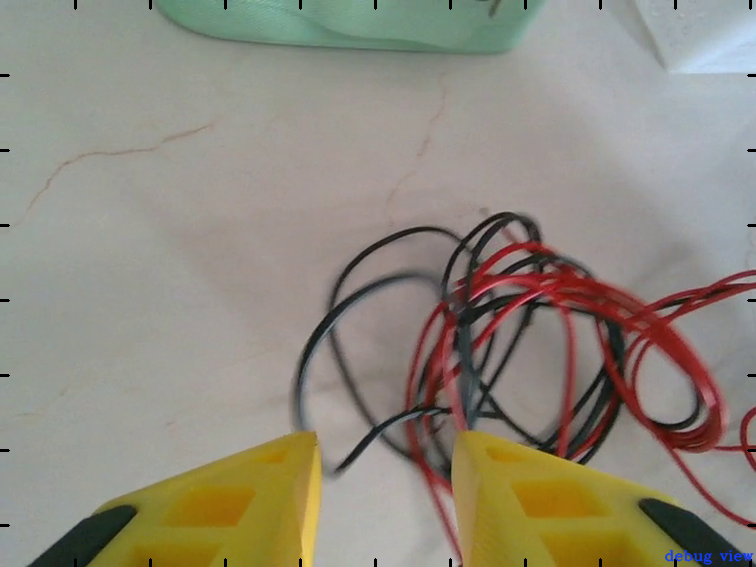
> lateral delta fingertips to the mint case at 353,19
Roughly 1.6 centimetres to the left.
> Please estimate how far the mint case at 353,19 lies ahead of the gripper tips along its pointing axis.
About 21.2 centimetres.
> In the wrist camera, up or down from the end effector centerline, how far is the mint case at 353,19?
Around 9.2 centimetres up, I think.
